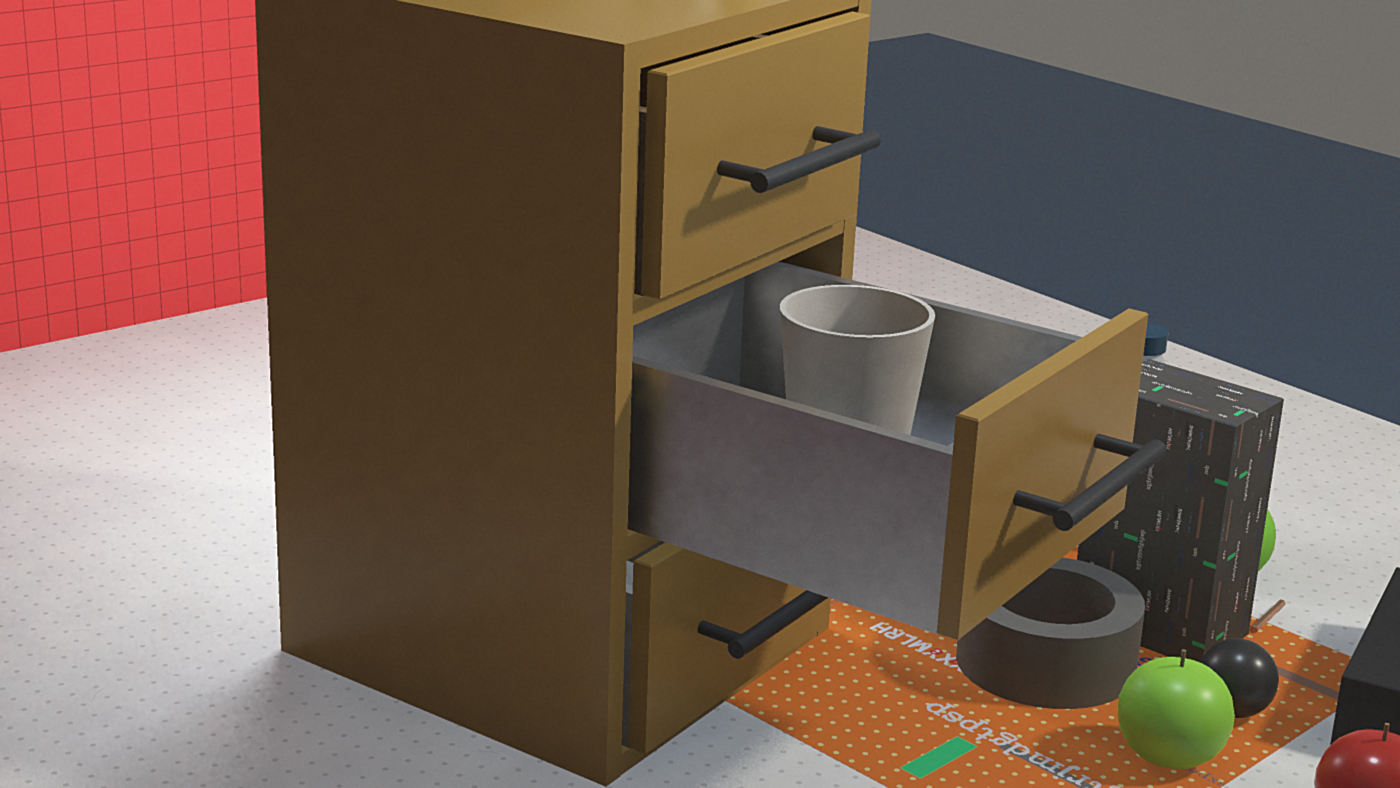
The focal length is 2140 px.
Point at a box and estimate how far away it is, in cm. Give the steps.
Pixel: (1194, 509)
Opposite edges: (1146, 648), (1224, 381)
Apparent span = √((1224 − 1146)² + (648 − 381)²) = 278 px
Actual span ≈ 17.6 cm
Depth = focal length × actual span / apparent span = 2140 × 17.6 / 278 = 135.5 cm
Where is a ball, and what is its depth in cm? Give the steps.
Pixel: (1244, 674)
Opposite edges: (1224, 640), (1265, 707)
Apparent span = √((1265 − 1224)² + (707 − 640)²) = 79 px
Actual span ≈ 4.5 cm
Depth = focal length × actual span / apparent span = 2140 × 4.5 / 79 = 121.9 cm
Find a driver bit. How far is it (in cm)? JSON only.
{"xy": [1267, 616], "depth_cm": 139.7}
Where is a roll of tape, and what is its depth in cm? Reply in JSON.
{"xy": [1059, 651], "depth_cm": 127.0}
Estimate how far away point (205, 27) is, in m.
1.789
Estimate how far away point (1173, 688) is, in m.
1.200
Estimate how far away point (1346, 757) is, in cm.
114.5
